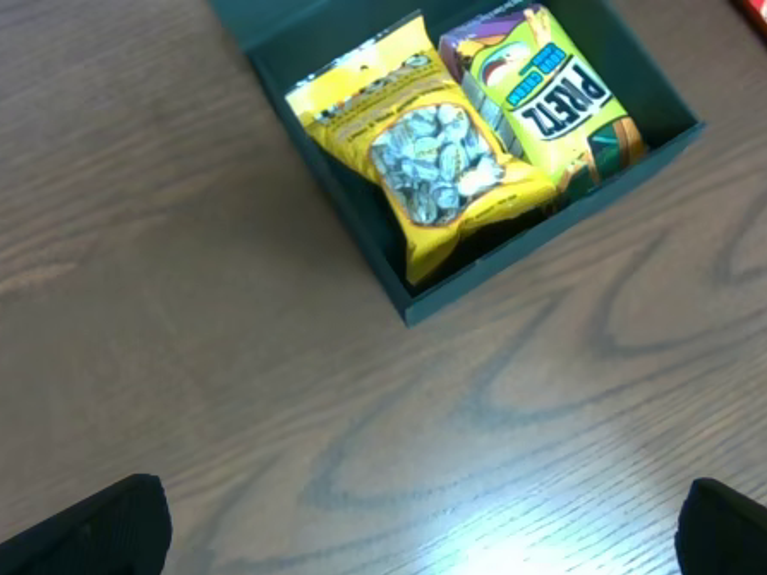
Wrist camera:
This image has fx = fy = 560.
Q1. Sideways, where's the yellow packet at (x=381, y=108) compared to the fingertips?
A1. 2 cm left to line up with the yellow packet at (x=381, y=108).

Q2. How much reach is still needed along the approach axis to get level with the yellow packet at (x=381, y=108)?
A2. Approx. 31 cm.

